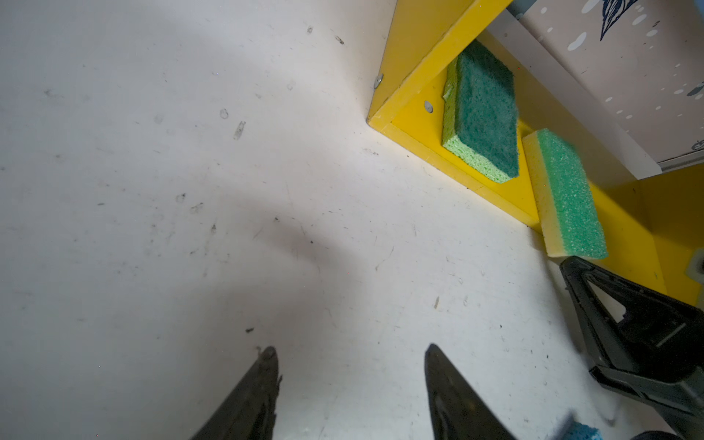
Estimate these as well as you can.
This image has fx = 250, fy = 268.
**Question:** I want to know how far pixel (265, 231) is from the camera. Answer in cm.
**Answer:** 12.7cm.

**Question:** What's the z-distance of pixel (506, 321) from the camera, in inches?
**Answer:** 7.7in.

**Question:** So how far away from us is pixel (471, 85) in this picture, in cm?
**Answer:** 19.8cm.

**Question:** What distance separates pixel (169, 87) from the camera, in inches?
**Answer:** 4.9in.

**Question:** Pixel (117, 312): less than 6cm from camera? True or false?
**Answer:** False.

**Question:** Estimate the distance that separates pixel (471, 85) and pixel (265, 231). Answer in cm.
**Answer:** 19.0cm.

